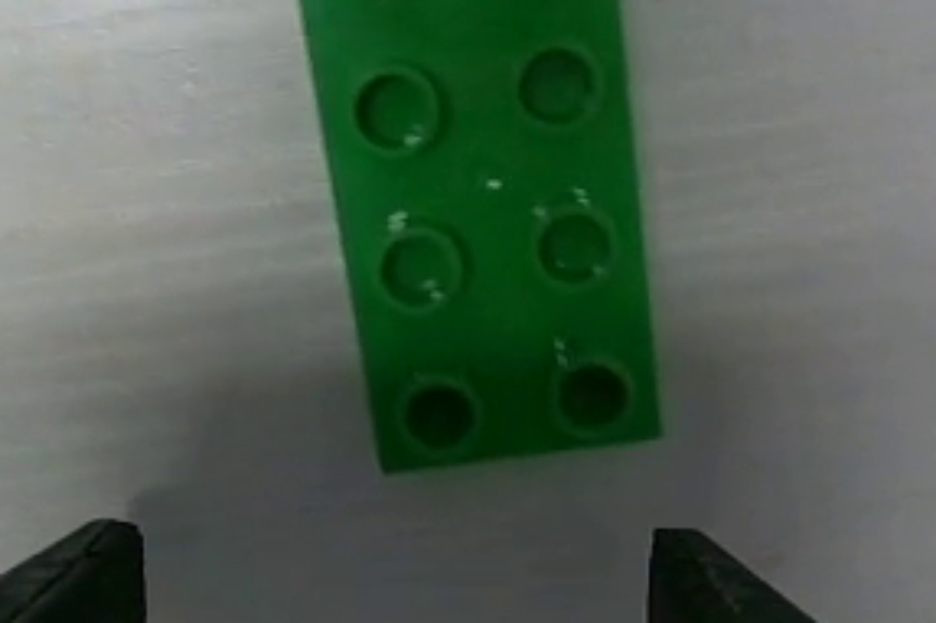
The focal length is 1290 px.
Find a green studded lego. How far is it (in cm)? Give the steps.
Position in the image: (468, 141)
Edge pixels: (328, 171), (635, 127)
Apparent span = sqrt((635 - 328)**2 + (171 - 127)**2) = 310 px
True span ~ 3.2 cm
Depth = focal length * true span / apparent span = 1290 * 3.2 / 310 = 13.3 cm
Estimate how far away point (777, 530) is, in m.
0.154
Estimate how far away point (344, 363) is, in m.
0.147
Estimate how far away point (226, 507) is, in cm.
15.4
